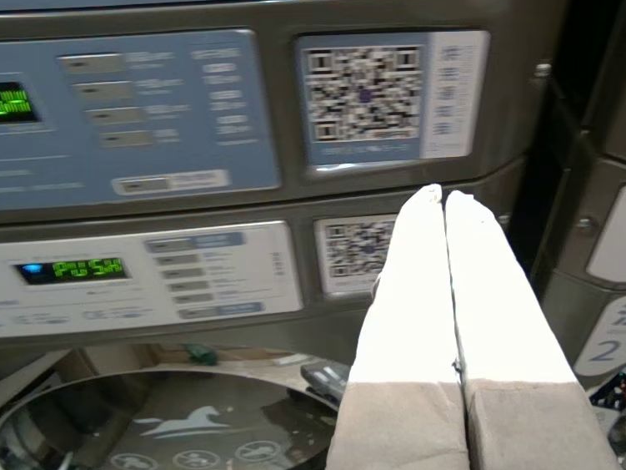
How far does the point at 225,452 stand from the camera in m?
0.700

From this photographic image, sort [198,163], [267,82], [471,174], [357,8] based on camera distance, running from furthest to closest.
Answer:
[471,174], [198,163], [267,82], [357,8]

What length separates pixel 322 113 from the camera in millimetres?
315

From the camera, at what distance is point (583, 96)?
0.375 m

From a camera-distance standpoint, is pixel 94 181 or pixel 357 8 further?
pixel 94 181

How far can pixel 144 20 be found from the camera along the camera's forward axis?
0.882ft

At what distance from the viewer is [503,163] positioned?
36.3 centimetres

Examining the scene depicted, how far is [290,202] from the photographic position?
1.195 ft

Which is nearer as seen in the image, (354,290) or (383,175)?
(383,175)

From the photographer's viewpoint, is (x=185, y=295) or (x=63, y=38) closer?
(x=63, y=38)

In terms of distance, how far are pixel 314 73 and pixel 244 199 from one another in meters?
0.097

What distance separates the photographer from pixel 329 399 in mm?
595

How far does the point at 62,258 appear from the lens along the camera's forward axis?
0.392 m

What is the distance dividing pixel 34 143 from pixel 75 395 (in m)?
0.375

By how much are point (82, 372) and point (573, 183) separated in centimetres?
46.8

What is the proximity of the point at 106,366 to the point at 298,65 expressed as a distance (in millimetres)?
373

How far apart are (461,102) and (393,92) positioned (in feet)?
0.134

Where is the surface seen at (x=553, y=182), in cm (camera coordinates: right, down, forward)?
(19.8, -4.4, 43.4)

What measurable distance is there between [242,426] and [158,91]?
461 millimetres

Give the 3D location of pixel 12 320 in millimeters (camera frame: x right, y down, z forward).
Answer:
(-221, 64, 447)

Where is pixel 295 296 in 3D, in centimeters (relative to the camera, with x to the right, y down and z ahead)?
(-1.2, 4.8, 43.6)

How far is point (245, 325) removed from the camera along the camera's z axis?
463 millimetres

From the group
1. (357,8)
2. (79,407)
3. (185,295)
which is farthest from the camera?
(79,407)
